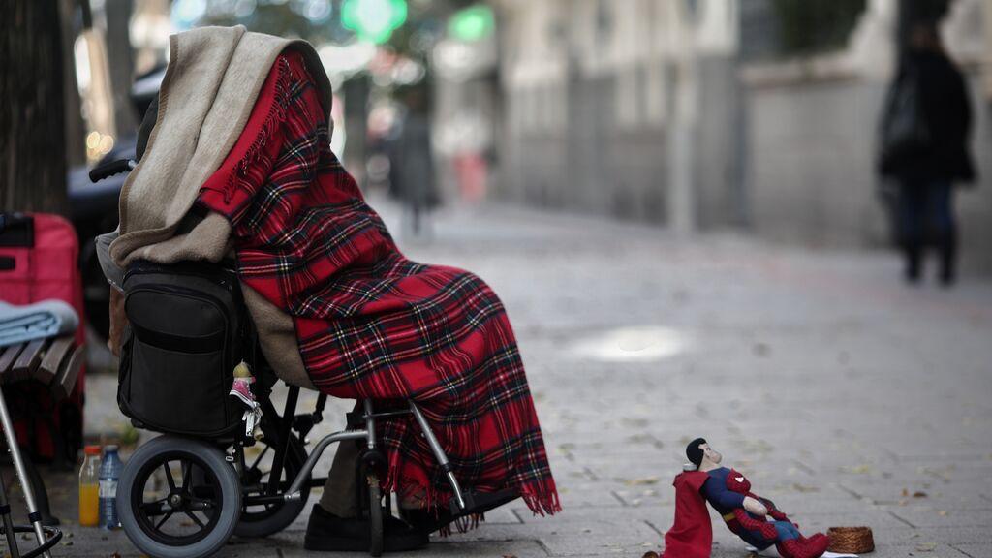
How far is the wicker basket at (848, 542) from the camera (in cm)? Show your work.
Edges: (829, 541), (874, 540)
Real size ≈ 13.3 cm
Apparent size = √((874 − 829)² + (541 − 540)²) = 45 px
Focal length ≈ 2980 px
Depth = focal length × real size / apparent size = 2980 × 13.3 / 45 = 880.8 cm
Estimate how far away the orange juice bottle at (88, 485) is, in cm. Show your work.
Edges: (90, 445), (88, 526)
Real size ≈ 26.4 cm
Apparent size = √((90 − 88)² + (526 − 445)²) = 81 px
Depth = focal length × real size / apparent size = 2980 × 26.4 / 81 = 971.3 cm
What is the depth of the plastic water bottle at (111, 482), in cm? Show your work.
Edges: (111, 444), (107, 529)
Real size ≈ 26.8 cm
Apparent size = √((111 − 107)² + (529 − 444)²) = 85 px
Depth = focal length × real size / apparent size = 2980 × 26.8 / 85 = 939.6 cm
